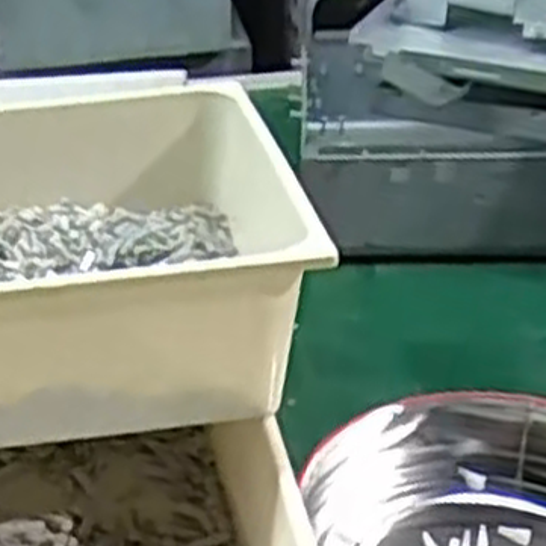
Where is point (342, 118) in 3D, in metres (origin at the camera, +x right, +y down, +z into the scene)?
(0.071, -0.161, 1.222)

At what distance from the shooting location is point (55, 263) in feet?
2.469

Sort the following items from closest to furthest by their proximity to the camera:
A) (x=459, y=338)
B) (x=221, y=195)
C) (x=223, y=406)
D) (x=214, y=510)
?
(x=223, y=406)
(x=214, y=510)
(x=221, y=195)
(x=459, y=338)

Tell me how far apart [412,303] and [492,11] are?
281mm

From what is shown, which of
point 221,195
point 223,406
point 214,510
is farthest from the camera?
point 221,195

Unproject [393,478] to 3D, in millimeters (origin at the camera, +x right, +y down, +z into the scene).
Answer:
(83, 142, 796)

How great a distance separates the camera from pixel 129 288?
0.574 m

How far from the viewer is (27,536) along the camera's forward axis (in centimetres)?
70.9

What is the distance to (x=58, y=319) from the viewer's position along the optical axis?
0.578 meters

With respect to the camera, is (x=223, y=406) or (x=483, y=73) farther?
(x=483, y=73)

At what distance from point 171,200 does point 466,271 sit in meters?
0.322

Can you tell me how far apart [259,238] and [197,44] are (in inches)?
25.83

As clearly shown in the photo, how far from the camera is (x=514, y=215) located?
40.07 inches

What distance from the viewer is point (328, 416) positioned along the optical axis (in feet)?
2.763

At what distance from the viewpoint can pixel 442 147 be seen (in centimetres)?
99.9

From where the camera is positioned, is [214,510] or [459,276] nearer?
[214,510]

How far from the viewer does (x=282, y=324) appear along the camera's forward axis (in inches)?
24.72

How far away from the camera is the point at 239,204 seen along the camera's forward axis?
0.808 m

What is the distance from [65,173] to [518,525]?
0.380 m

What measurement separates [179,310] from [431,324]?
38.2 cm

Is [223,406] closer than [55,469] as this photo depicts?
Yes

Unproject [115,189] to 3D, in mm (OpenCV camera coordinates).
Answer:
(-110, -58, 798)

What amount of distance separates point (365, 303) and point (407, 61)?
0.661 ft
